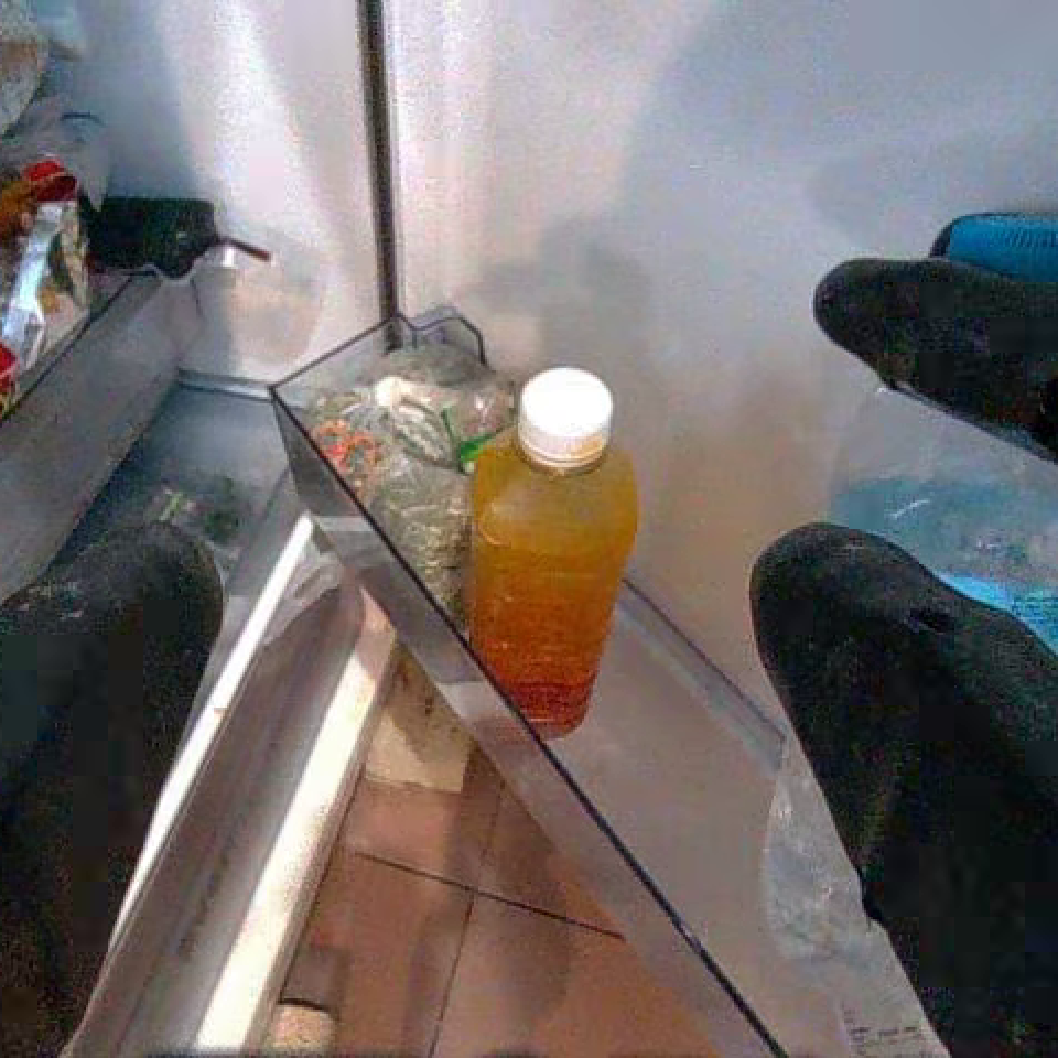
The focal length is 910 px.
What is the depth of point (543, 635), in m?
0.37
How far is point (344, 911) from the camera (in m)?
0.75
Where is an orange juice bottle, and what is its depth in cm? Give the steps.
Location: (554, 486)
Opposite edges: (471, 548), (628, 554)
Span in the image = √((628 - 471)² + (554 - 548)²) = 157 px
Real span ≈ 5.7 cm
Distance from the camera = focal length × real span / span in the image = 910 × 5.7 / 157 = 33.0 cm
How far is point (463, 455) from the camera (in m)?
0.43
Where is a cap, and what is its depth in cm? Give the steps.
Location: (565, 402)
Opposite edges: (565, 369), (565, 468)
Span in the image = 468 - 369 = 99 px
Real span ≈ 3.2 cm
Distance from the camera = focal length × real span / span in the image = 910 × 3.2 / 99 = 29.4 cm
